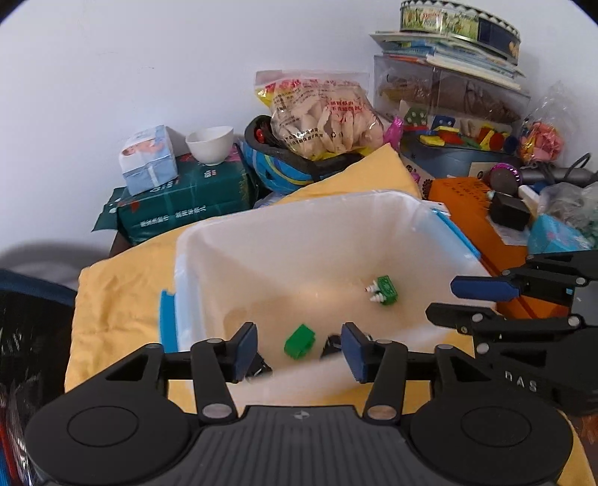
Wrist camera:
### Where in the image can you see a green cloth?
green cloth not found

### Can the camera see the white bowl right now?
yep

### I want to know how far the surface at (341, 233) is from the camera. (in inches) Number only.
13.0

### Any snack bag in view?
yep

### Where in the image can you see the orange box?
(475, 209)

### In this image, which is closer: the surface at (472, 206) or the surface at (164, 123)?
surface at (472, 206)

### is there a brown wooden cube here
nope

